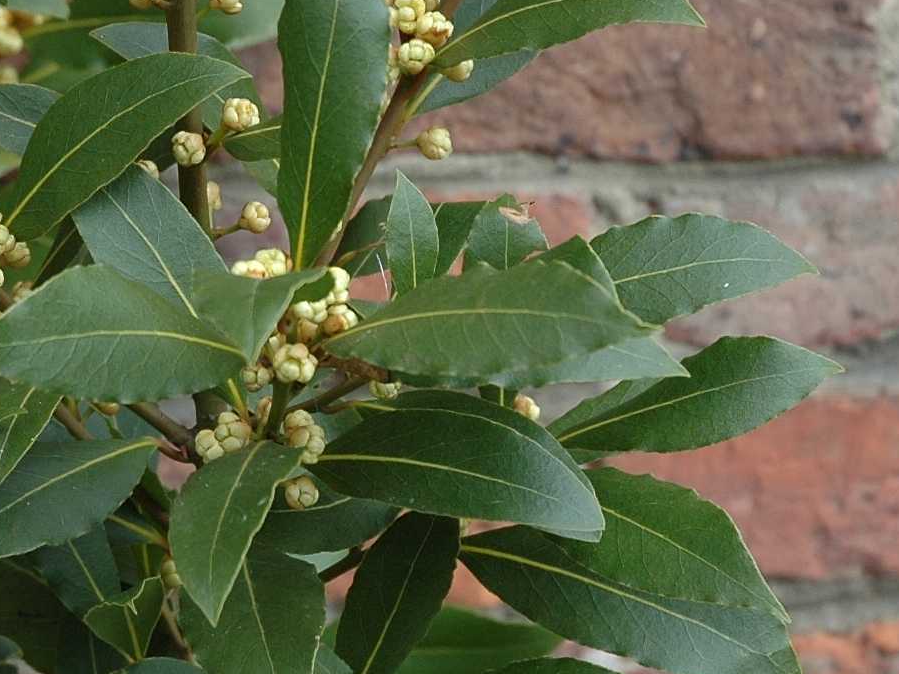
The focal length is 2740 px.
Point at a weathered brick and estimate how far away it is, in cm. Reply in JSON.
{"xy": [713, 74], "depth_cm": 96.1}
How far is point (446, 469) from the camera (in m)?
0.588
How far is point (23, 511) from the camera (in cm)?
61.2
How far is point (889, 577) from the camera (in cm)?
99.0
